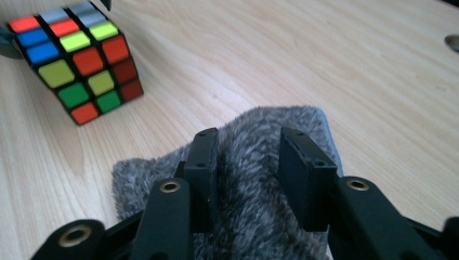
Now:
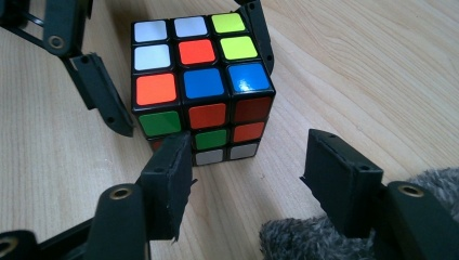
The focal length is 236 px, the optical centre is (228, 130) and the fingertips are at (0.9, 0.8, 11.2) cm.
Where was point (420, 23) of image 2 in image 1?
[277, 16]
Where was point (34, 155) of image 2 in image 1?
out of view
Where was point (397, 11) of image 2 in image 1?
[261, 8]
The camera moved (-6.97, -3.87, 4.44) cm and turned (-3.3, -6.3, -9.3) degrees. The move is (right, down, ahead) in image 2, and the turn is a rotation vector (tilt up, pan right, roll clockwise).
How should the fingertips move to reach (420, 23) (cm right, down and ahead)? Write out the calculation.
Match in image 1: (277, 16)
Lens distortion: small
Without the rotation = (277, 16) rotated by (3.3, 6.3, 9.3) degrees = (327, 7)
Shift in x = 327 − 420 = -93 px
Pixels from centre = 327 − 228 = 99 px
Depth = (focal length × move right − pixels from centre × move ahead) / shift = (236 × (-6.97) − 99 × 4.44) / (-93) = (-1644.92 − 439.56) / (-93) = -2084.48 / (-93) = 22.4 cm
Right of the camera ≈ 18.4 cm
Down from the camera ≈ -10.3 cm
Offset = (right, down, depth) − fingertips = (18.4, -10.3, 22.4) − (0.9, 0.8, 11.2) = (17.5, -11.1, 11.2) cm
Between the fingers? no
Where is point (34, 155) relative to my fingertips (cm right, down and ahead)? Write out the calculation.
Match in image 1: out of view, so can't triangulate
Depth ≈ 13.3 cm
Right of the camera ≈ -11.1 cm
Down from the camera ≈ 1.4 cm
Offset = (right, down, depth) − fingertips = (-11.1, 1.4, 13.3) − (0.9, 0.8, 11.2) = (-12.0, 0.6, 2.1) cm
Between the fingers? no
